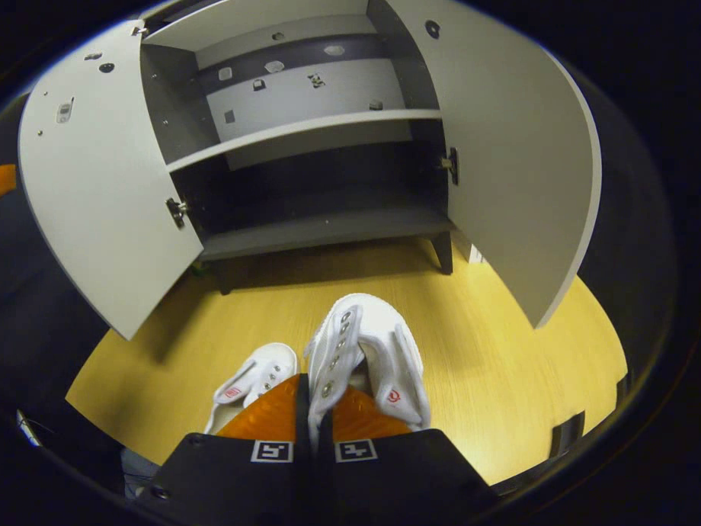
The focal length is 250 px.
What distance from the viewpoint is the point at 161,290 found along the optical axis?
29.2 centimetres

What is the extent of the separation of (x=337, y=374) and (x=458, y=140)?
340mm

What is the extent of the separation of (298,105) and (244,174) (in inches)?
10.50

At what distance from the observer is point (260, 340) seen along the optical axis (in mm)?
373

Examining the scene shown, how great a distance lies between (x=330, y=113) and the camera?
19.71 inches

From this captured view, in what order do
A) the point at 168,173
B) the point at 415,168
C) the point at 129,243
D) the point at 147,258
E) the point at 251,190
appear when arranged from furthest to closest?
the point at 251,190, the point at 415,168, the point at 168,173, the point at 147,258, the point at 129,243

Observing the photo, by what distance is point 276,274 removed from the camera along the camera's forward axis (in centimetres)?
52.2

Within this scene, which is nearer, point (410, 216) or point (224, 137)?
point (410, 216)

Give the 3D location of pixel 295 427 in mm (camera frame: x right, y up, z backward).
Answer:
(-20, -79, -80)

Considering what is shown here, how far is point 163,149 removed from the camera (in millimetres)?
297

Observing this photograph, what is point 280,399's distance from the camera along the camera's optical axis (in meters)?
0.10

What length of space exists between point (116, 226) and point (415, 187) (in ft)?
1.91

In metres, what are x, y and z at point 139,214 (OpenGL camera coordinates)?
(-0.305, 0.086, -0.252)

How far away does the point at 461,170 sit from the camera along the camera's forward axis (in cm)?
29.9

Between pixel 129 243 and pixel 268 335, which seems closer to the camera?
pixel 129 243

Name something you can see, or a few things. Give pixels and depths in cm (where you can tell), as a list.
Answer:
- white shoe (373, 342)
- shoe cabinet (316, 125): 28.8 cm
- dark bottom shelf (324, 228): 42.8 cm

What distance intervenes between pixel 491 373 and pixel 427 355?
0.11 meters

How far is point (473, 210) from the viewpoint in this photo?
0.30 meters
